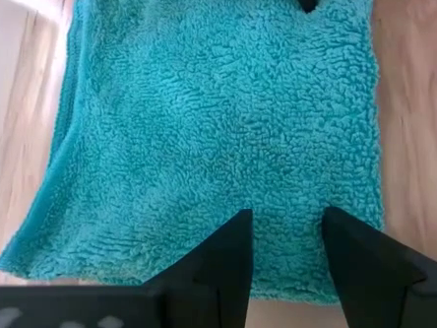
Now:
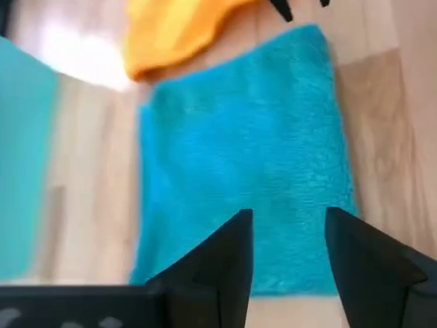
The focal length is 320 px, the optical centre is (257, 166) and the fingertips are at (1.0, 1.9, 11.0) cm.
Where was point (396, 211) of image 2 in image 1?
out of view
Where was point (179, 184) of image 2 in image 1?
[114, 114]
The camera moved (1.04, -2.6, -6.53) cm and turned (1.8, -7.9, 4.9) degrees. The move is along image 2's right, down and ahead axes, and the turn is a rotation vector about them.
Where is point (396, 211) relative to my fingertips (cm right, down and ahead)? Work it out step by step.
Same point in image 1: out of view, so can't triangulate
Depth ≈ 15.6 cm
Right of the camera = (x - centre x) · depth / focal length = (396 - 257) · 15.6 / 320 = 6.8 cm
Down from the camera = (y - centre y) · depth / focal length = (211 - 166) · 15.6 / 320 = 2.2 cm
Offset = (right, down, depth) - fingertips = (6.8, 2.2, 15.6) - (1.0, 1.9, 11.0) = (5.8, 0.3, 4.6) cm
Between the fingers? no
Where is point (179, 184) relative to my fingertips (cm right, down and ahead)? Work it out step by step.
Same point in image 1: (114, 114)
Lens distortion: small
Corrected for the turn = (114, 114) rotated by (-1.8, 7.9, -4.9) degrees = (161, 136)
Shift in y = 136 - 184 = -48 px
Pixels from centre = 136 - 166 = -30 px
Depth = (focal length · move down - pixels from centre · move ahead) / shift = (320 · (-2.6) - (-30) · (-6.53)) / (-48) = (-832 - 195.9) / (-48) = -1027.9 / (-48) = 21.4 cm
Right of the camera = (x - centre x) · depth / focal length = (179 - 257) · 21.4 / 320 = -5.2 cm
Down from the camera = (y - centre y) · depth / focal length = (184 - 166) · 21.4 / 320 = 1.2 cm
Offset = (right, down, depth) - fingertips = (-5.2, 1.2, 21.4) - (1.0, 1.9, 11.0) = (-6.2, -0.7, 10.4) cm
Between the fingers? no
